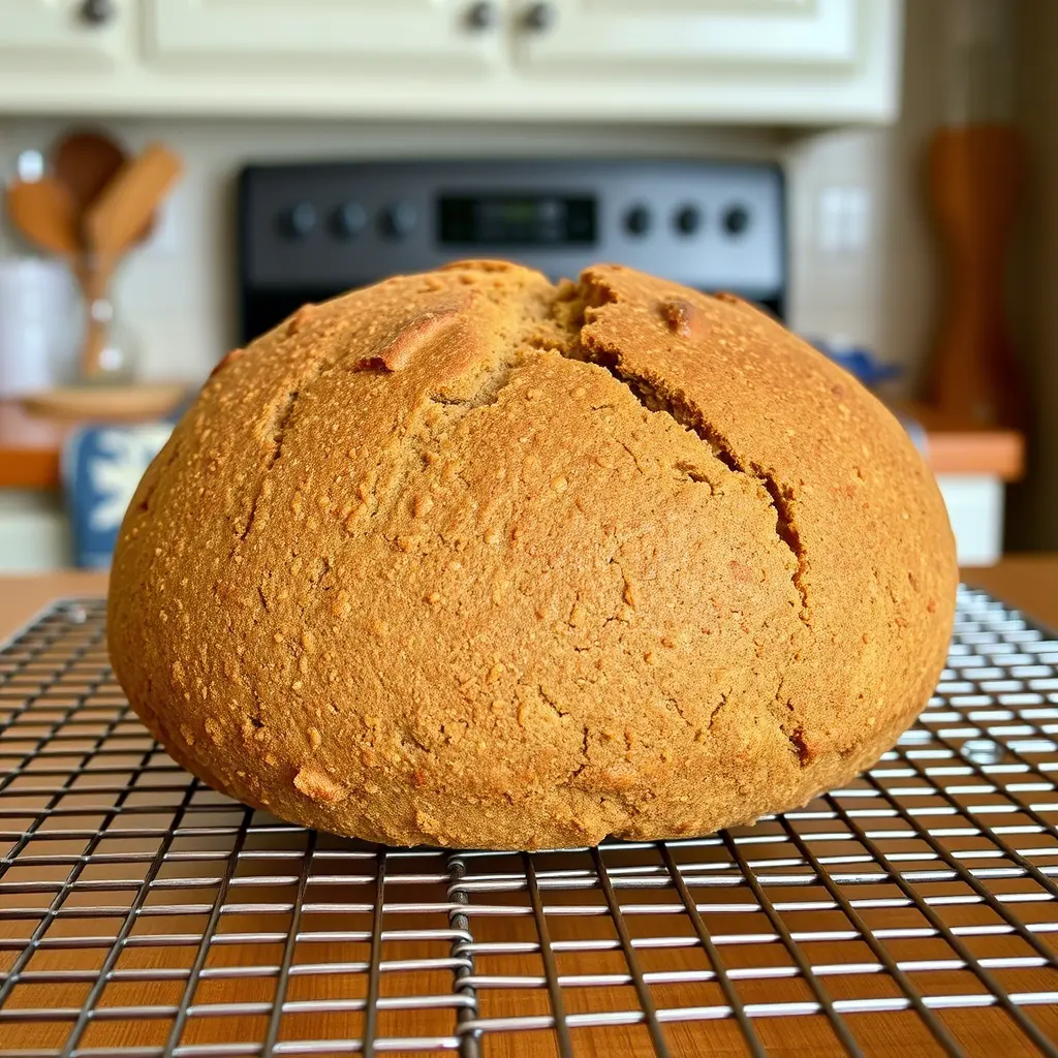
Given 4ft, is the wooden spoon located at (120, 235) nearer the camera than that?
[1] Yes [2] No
2
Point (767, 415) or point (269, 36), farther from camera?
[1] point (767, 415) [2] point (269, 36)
2
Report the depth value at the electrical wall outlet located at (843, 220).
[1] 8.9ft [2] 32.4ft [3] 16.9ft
1
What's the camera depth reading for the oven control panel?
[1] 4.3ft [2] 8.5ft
2
